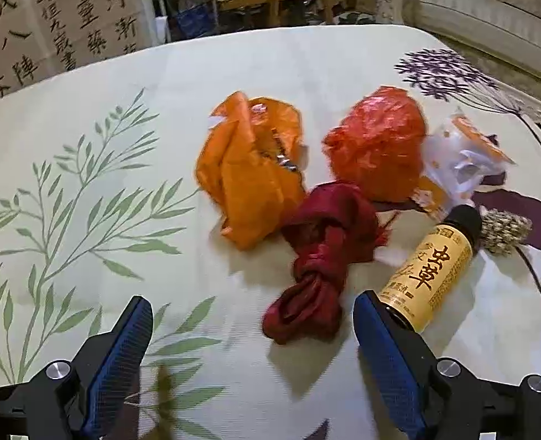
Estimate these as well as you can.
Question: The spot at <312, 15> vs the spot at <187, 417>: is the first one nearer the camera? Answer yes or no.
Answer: no

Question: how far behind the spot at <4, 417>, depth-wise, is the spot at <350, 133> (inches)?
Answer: 3.8 inches

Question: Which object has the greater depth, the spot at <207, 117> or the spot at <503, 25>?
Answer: the spot at <503, 25>

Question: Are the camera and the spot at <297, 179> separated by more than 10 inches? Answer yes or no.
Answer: no

